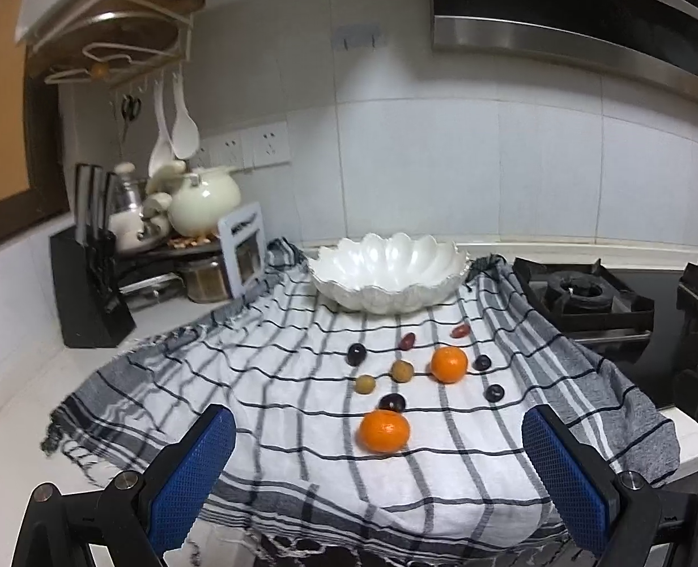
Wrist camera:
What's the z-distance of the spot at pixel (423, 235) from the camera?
Roughly 742 millimetres from the viewpoint.

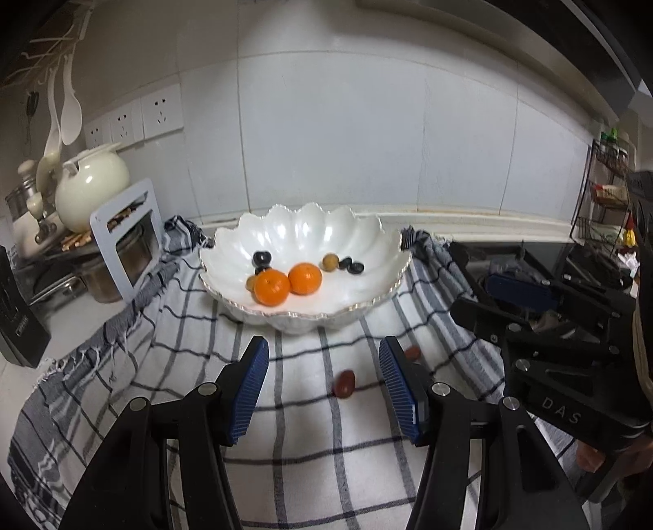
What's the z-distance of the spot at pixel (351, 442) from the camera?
Roughly 186 millimetres from the viewpoint.

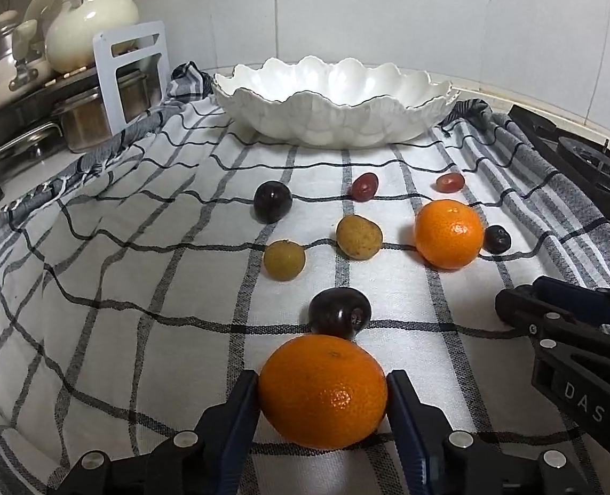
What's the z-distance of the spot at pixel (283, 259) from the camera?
Roughly 175 millimetres from the viewpoint.

